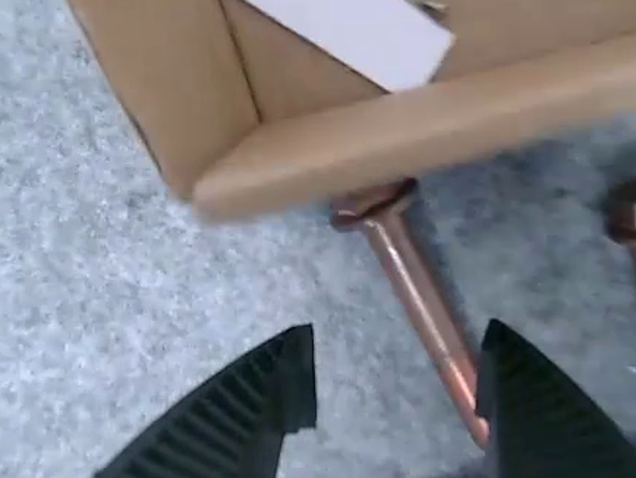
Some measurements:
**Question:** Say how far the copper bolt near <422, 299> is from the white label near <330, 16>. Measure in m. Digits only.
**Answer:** 0.065

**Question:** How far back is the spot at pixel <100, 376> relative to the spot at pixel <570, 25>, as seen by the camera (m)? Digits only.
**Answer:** 0.029

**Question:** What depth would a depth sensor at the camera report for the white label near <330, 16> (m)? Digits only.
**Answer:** 0.140

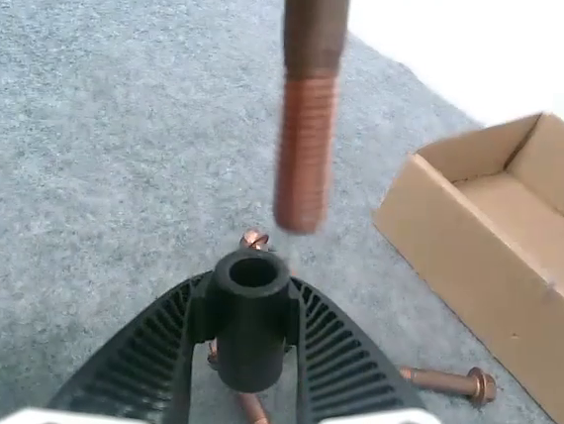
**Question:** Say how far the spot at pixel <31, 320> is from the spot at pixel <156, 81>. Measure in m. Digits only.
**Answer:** 0.236

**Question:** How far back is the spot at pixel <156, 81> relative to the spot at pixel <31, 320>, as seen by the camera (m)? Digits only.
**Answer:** 0.164

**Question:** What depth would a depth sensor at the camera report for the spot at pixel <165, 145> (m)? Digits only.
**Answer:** 0.339

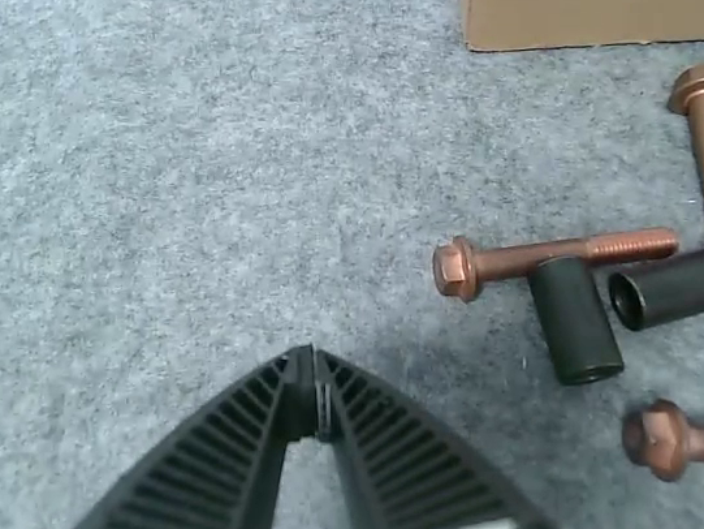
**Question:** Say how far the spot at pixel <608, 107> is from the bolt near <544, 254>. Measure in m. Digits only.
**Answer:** 0.073

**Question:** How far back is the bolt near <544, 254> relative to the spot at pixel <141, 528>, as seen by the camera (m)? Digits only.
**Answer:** 0.103

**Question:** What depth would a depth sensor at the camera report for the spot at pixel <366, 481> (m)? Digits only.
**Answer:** 0.088

